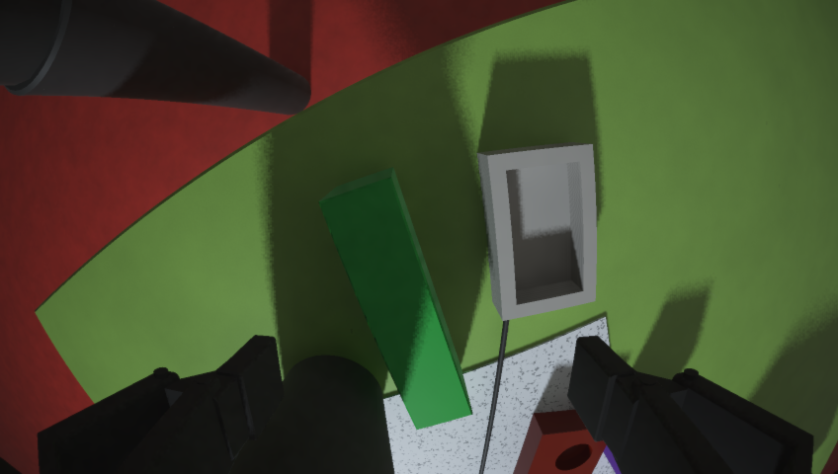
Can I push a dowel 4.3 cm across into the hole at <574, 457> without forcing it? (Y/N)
N
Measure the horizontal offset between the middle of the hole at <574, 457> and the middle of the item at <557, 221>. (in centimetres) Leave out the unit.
15.9
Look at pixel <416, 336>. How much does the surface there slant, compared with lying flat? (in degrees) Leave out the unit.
0
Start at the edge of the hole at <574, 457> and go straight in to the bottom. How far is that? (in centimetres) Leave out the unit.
0.9
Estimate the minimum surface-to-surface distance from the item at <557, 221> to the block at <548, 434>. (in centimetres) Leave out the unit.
8.6
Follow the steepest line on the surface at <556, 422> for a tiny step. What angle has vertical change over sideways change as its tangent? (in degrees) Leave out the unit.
90
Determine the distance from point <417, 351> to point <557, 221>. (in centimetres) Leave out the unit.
9.1
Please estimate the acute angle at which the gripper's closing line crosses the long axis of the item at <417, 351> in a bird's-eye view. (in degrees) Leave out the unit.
72
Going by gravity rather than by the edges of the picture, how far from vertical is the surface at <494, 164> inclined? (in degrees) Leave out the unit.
89
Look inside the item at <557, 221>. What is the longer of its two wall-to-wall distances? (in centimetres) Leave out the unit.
6.3
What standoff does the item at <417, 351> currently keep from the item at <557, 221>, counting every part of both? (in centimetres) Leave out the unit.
2.6
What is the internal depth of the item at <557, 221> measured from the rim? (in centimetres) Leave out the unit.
1.5
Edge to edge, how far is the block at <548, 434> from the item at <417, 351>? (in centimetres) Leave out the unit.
6.4
